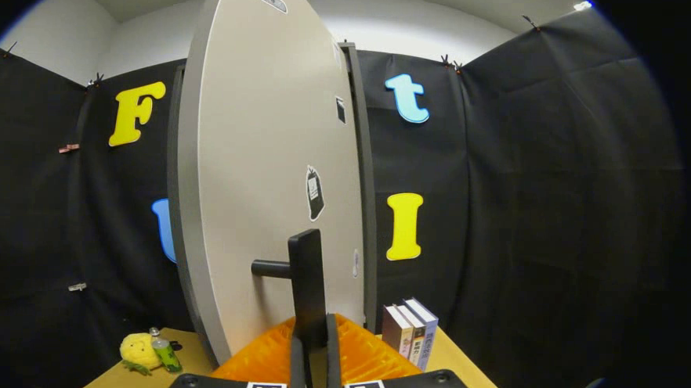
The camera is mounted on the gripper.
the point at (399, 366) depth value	0.080 m
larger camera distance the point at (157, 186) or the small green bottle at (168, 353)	The point at (157, 186)
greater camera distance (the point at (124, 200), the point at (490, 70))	The point at (490, 70)
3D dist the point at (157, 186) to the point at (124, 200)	0.165 m
